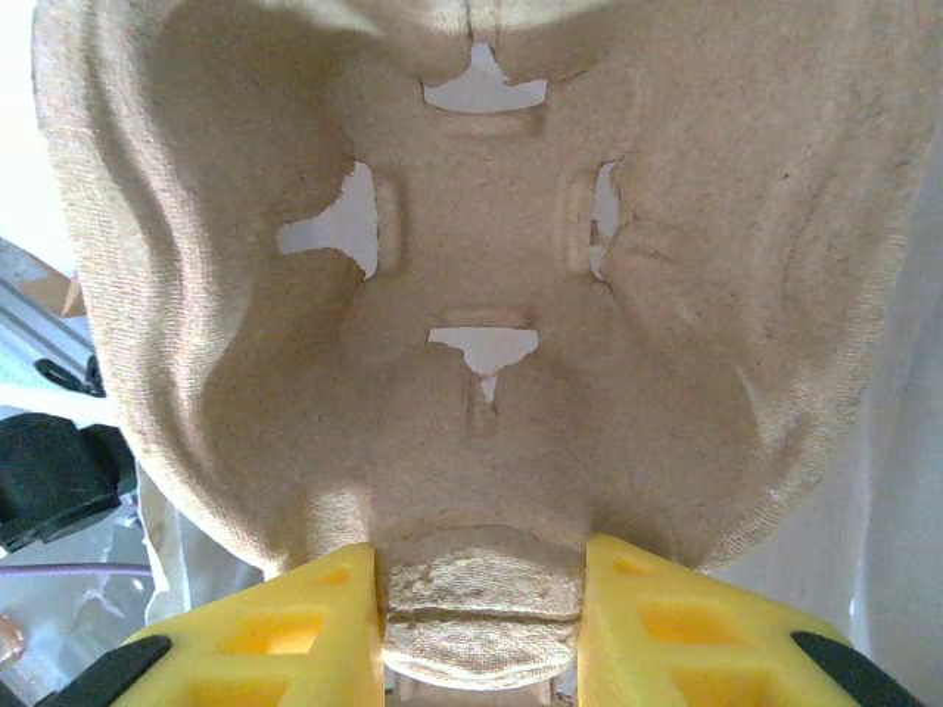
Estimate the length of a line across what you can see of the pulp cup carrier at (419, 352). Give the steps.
Real size ~ 10.1 cm
Edge pixels: (99, 352), (865, 352)
Size in the image = 865 - 99 = 766 px
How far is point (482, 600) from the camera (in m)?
0.084
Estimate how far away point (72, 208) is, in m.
0.069
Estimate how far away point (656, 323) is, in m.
0.100
